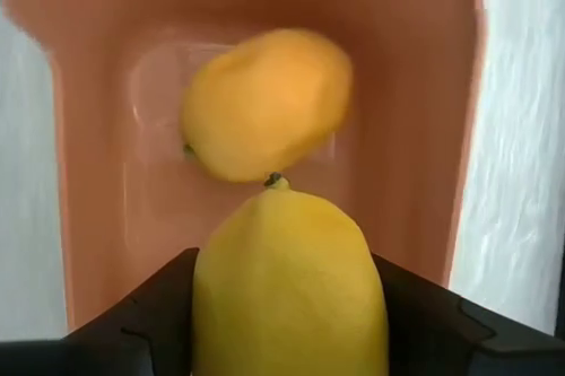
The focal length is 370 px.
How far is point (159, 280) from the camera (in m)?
0.084
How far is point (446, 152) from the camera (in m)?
0.123
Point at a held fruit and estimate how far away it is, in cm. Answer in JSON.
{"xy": [267, 104], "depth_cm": 13.5}
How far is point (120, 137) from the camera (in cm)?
18.1
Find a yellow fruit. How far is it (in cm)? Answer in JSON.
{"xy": [288, 296], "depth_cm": 7.3}
